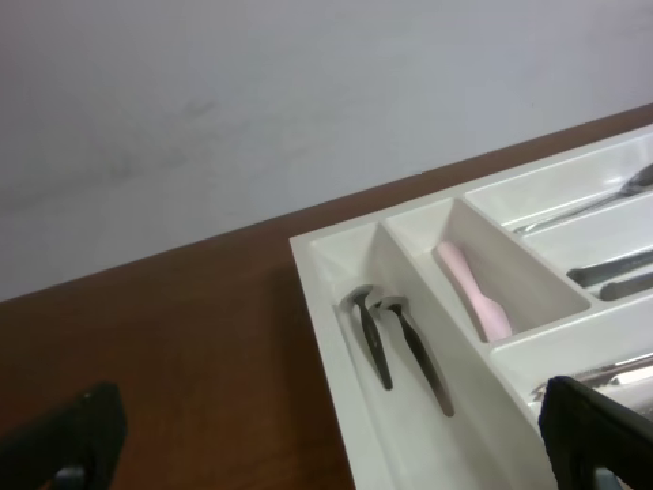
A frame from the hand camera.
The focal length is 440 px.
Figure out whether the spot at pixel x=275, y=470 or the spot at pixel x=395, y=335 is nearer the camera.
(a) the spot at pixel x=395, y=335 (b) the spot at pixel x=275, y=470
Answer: b
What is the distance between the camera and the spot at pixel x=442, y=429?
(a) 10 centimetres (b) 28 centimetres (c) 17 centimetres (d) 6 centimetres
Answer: b
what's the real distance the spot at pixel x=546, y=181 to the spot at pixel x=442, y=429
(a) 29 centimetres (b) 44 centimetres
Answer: a
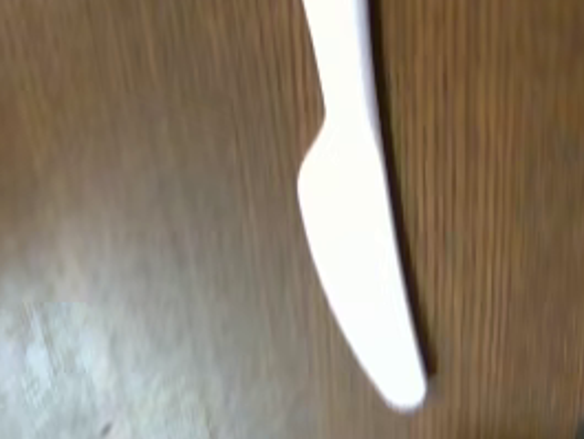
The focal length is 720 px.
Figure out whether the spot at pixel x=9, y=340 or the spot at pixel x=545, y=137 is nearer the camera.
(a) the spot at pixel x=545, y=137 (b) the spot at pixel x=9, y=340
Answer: a
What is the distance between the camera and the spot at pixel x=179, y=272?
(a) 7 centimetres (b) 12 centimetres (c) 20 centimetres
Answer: c
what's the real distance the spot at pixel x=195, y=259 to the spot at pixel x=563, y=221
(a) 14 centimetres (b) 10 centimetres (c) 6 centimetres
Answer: b
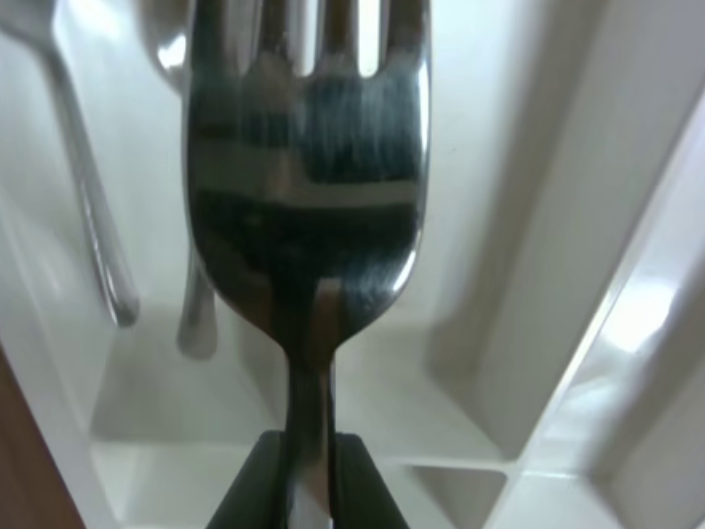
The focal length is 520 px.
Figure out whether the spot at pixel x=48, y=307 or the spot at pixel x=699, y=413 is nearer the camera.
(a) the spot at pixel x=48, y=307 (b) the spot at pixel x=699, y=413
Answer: a
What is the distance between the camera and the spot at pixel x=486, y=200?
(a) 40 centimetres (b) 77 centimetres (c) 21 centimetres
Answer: c
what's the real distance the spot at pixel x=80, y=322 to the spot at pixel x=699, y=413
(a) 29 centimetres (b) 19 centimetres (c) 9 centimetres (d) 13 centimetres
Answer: a
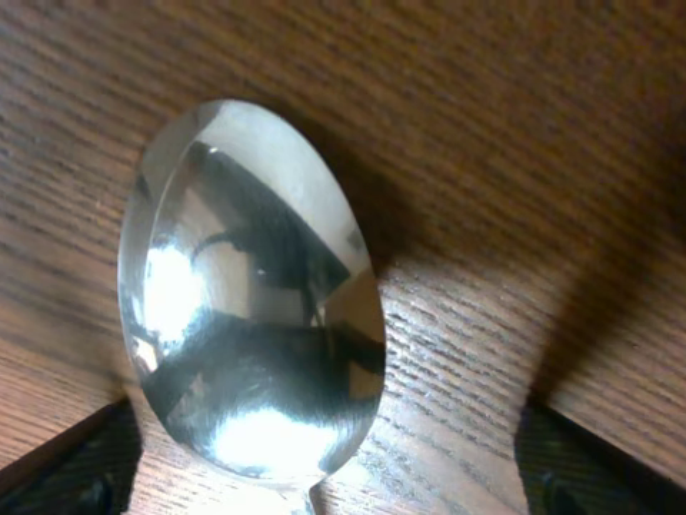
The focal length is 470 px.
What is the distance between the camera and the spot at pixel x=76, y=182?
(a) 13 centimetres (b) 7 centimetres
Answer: b
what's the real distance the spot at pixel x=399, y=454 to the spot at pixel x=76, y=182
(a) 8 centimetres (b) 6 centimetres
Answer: a
